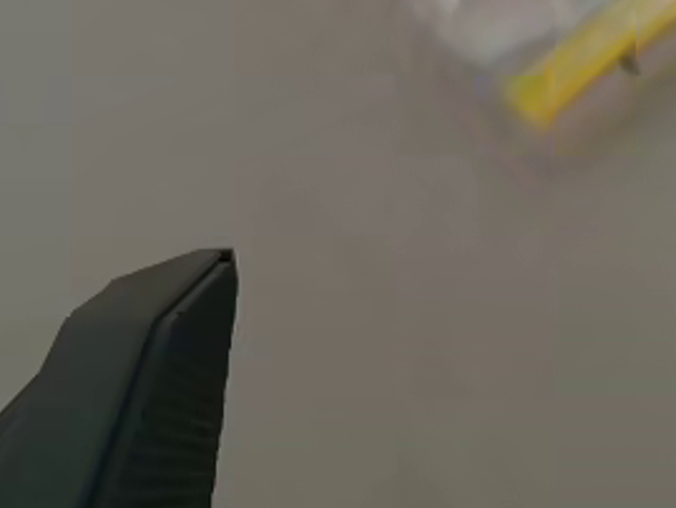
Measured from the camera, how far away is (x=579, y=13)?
0.217 m

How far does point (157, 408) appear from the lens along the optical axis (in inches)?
2.85

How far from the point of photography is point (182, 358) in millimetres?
78

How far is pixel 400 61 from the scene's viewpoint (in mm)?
209

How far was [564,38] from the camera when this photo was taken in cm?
21.3
